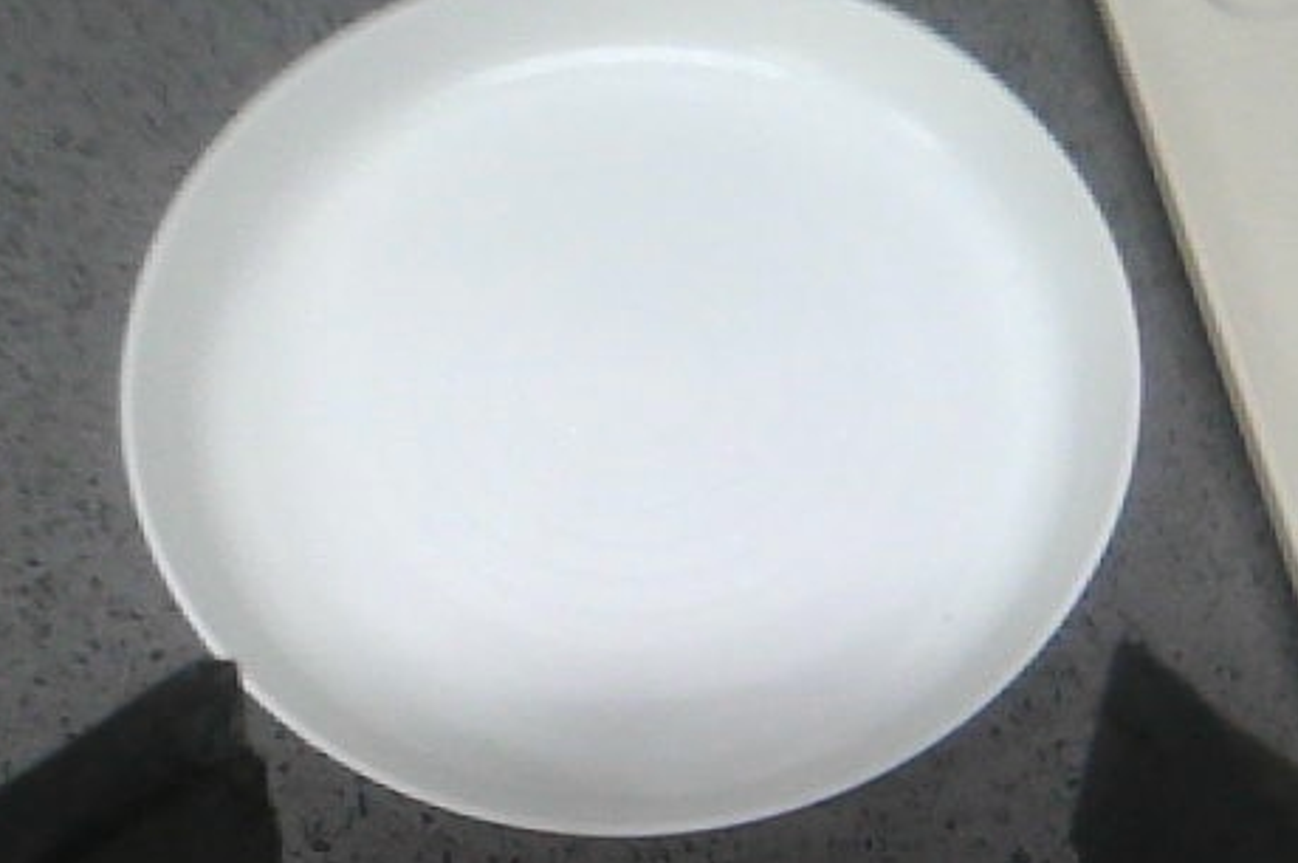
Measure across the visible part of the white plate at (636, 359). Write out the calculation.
True size ≈ 18.1 cm
Edge pixels: (122, 394), (1135, 394)
Size in the image = 1135 - 122 = 1013 px
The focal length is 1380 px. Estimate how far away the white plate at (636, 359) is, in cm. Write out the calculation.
Depth = focal length * true size / size in the image = 1380 * 18.1 / 1013 = 24.7 cm
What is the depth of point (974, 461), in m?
0.264
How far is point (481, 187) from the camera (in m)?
0.288
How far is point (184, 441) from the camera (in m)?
0.249
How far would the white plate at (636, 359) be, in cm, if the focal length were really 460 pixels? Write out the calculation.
Depth = focal length * true size / size in the image = 460 * 18.1 / 1013 = 8.2 cm
